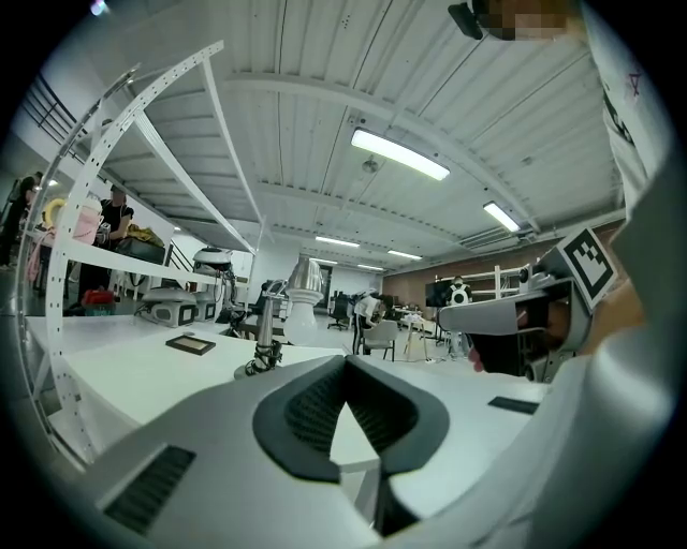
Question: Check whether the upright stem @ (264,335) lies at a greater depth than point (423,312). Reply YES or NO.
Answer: NO.

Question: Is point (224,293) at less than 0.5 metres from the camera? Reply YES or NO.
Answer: NO.

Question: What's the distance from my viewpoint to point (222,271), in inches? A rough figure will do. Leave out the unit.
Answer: 44

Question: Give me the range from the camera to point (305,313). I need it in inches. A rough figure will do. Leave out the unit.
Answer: 9

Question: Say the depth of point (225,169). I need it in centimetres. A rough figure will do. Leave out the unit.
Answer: 97

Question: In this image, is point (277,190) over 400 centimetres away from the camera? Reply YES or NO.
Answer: NO.

